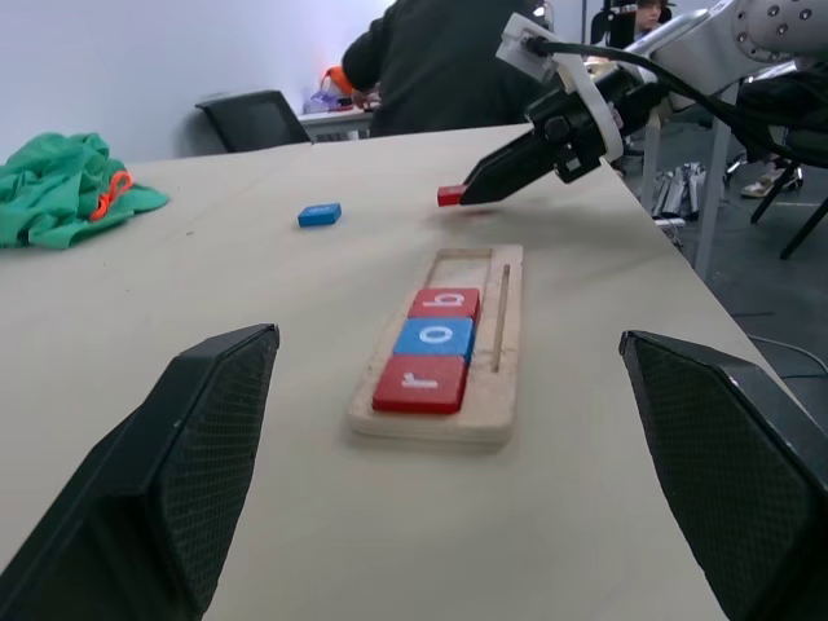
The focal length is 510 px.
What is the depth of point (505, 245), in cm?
30.5
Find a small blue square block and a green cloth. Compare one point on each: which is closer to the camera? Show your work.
Small blue square block: at (423, 337), depth ≈ 21.3 cm
Green cloth: at (53, 181), depth ≈ 47.9 cm
Comparison: 21.3 < 47.9
Closer: small blue square block
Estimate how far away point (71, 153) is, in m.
0.504
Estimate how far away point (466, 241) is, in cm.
34.8
